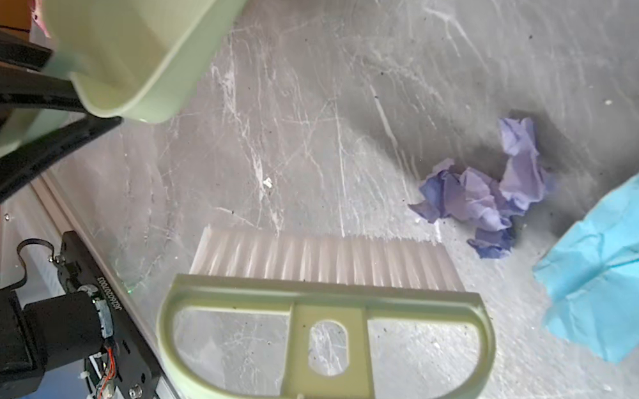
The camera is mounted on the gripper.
What distance separates the brush at (322, 317) from the camera? Answer: ~11.0 centimeters
Guess how far the spot at pixel (407, 335) is from the lens. Answer: ~21.8 centimeters
Tell me the distance from the viewpoint to the spot at pixel (404, 198). Answer: ~21.2 centimeters
How far is the spot at pixel (49, 396) away from the brush at (322, 317)? Answer: ~65.5 centimeters
Judge whether the spot at pixel (49, 95) lies more than 30 centimeters away from the camera. Write 1 for yes and 0 for no. Answer: 0
